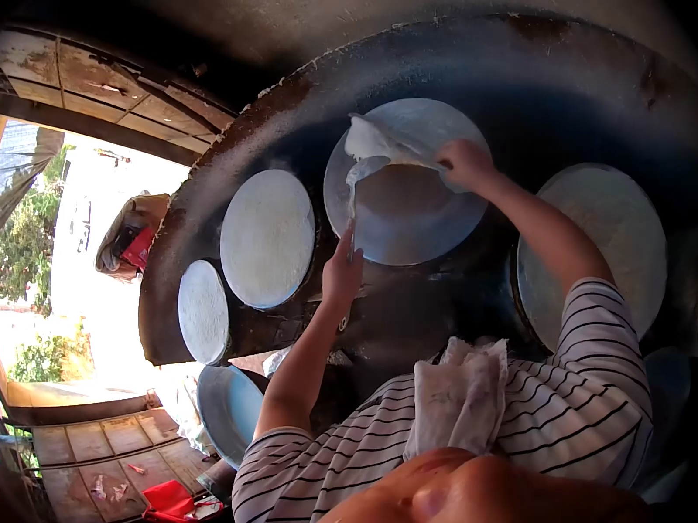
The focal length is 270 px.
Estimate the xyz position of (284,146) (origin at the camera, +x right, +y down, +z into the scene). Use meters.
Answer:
(-0.204, -0.364, 0.779)

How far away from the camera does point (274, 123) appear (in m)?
0.673

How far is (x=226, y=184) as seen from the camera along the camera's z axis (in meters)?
0.865

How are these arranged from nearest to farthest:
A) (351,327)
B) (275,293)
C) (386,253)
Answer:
(386,253) → (275,293) → (351,327)

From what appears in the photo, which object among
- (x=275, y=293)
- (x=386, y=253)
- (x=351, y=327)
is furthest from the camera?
(x=351, y=327)

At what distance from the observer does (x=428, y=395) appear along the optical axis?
21.6 cm

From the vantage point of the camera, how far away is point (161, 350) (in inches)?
41.36

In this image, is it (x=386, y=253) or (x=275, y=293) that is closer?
(x=386, y=253)

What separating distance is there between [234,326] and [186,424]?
2302 mm

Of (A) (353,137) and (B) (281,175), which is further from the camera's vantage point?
(B) (281,175)

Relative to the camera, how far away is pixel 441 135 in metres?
0.467

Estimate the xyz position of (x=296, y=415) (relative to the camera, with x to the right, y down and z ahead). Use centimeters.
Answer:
(-7.9, 23.8, 35.9)

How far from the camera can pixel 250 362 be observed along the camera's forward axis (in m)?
1.917

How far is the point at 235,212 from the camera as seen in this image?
75.0 cm

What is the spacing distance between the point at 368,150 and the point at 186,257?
956 mm

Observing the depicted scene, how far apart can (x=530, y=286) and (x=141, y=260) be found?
2.116 meters

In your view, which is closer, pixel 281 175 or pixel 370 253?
pixel 370 253

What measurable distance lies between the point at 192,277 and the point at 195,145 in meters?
1.071

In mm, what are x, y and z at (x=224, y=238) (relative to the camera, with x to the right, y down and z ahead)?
(-386, -69, 771)

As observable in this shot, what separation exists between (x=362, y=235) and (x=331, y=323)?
0.207m

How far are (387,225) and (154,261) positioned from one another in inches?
37.08

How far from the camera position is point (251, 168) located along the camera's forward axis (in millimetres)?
839

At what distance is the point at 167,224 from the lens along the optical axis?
2.680 feet
